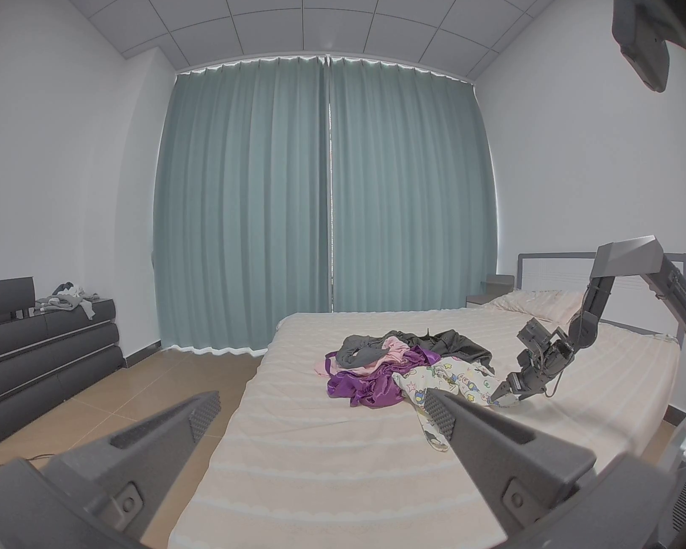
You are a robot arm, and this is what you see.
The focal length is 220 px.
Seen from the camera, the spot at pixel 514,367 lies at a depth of 23.8 inches.
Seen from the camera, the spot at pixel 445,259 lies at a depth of 76.2 inches.
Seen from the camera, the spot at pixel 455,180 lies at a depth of 75.5 inches.
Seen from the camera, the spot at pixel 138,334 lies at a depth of 51.9 inches.
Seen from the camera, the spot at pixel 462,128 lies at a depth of 75.3 inches.
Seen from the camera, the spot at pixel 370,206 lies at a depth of 71.4 inches.
